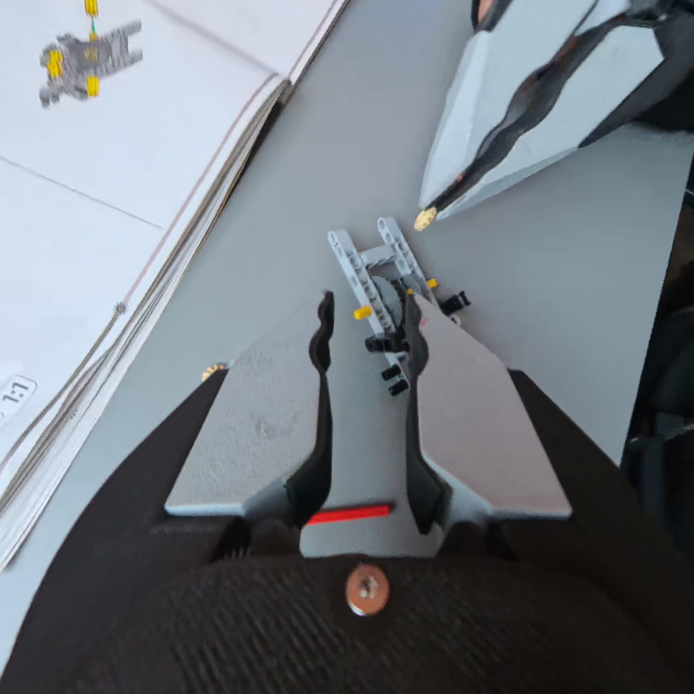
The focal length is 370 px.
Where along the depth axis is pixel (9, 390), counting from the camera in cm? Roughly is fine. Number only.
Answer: 16
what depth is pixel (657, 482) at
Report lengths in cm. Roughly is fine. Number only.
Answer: 23
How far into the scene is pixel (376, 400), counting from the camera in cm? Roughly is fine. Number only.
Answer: 19
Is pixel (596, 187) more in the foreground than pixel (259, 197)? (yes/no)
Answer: no
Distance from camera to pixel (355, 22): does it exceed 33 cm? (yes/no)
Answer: no
